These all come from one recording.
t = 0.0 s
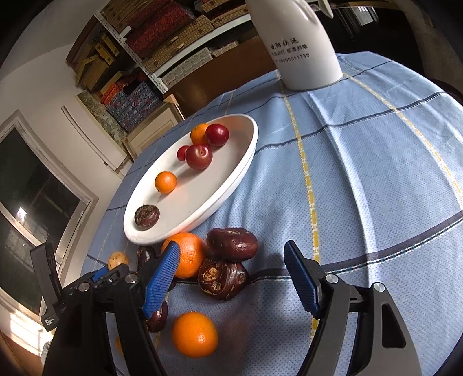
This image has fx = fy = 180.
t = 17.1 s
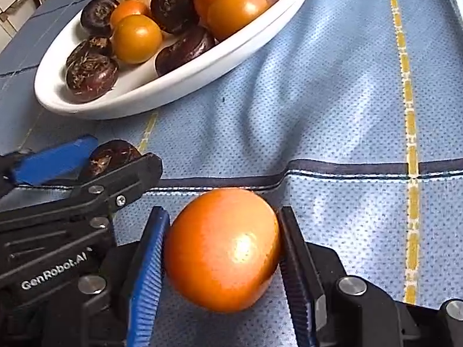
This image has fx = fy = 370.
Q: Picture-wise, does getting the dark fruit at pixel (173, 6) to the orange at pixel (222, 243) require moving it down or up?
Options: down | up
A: down
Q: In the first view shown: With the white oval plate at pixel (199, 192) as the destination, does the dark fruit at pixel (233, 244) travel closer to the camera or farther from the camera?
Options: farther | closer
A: farther
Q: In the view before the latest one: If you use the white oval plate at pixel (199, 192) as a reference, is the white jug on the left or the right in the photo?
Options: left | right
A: right
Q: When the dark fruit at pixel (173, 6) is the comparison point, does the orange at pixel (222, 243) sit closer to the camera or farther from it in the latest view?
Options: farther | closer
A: closer
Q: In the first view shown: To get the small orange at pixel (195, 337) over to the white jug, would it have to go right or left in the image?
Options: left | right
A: right
